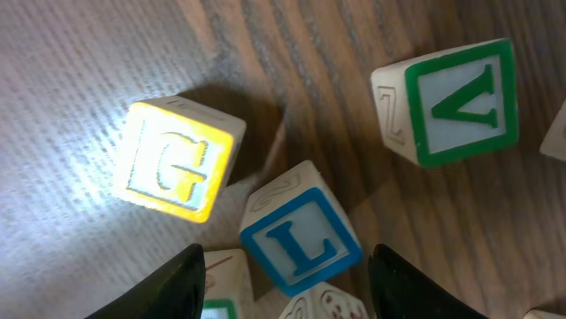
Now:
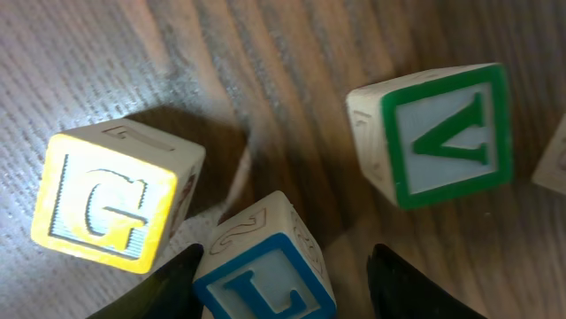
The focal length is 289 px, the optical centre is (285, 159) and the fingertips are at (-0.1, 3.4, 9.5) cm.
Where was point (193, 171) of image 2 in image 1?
[239, 139]
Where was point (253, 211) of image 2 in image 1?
[286, 176]
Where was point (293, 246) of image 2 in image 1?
[325, 199]
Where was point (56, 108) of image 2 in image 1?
[118, 88]
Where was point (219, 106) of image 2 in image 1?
[259, 85]
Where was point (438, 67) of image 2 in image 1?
[453, 47]
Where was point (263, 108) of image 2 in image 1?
[297, 86]
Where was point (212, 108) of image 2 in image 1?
[252, 86]
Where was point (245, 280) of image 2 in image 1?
[284, 229]
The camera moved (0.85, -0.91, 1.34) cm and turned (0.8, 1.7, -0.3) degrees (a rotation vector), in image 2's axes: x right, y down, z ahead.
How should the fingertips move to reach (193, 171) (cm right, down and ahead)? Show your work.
Same point in image 1: (239, 139)
Lens distortion: small
Without the rotation = (239, 139) rotated by (-0.8, -1.7, 0.3) degrees = (230, 143)
Parallax in x = 230 − 193 = 37 px
Pixels from centre = 230 − 285 = -55 px
Depth = (focal length × move right − pixels from centre × move ahead) ÷ parallax = (289 × 0.85 − (-55) × 1.34) ÷ 37 = (245.65 − (-73.7)) ÷ 37 = 319.35 ÷ 37 = 8.6 cm
Right of the camera = (x − centre x) × depth ÷ focal length = (193 − 285) × 8.6 ÷ 289 = -2.7 cm
Down from the camera = (y − centre y) × depth ÷ focal length = (171 − 159) × 8.6 ÷ 289 = 0.4 cm
Offset = (right, down, depth) − fingertips = (-2.7, 0.4, 8.6) − (-0.1, 3.4, 9.5) = (-2.6, -3.0, -0.9) cm
Is that point where the fingertips would close? no
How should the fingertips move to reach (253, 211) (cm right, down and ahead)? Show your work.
Same point in image 1: (286, 176)
Lens distortion: small
Without the rotation = (286, 176) rotated by (-0.8, -1.7, 0.3) degrees = (277, 180)
Parallax in y = 180 − 211 = -31 px
Pixels from centre = 180 − 159 = 21 px
Depth = (focal length × move down − pixels from centre × move ahead) ÷ parallax = (289 × (-0.91) − 21 × 1.34) ÷ (-31) = (-262.99 − 28.14) ÷ (-31) = -291.13 ÷ (-31) = 9.4 cm
Right of the camera = (x − centre x) × depth ÷ focal length = (253 − 285) × 9.4 ÷ 289 = -1.0 cm
Down from the camera = (y − centre y) × depth ÷ focal length = (211 − 159) × 9.4 ÷ 289 = 1.7 cm
Offset = (right, down, depth) − fingertips = (-1.0, 1.7, 9.4) − (-0.1, 3.4, 9.5) = (-0.9, -1.7, -0.1) cm
Is that point where the fingertips would close? maybe
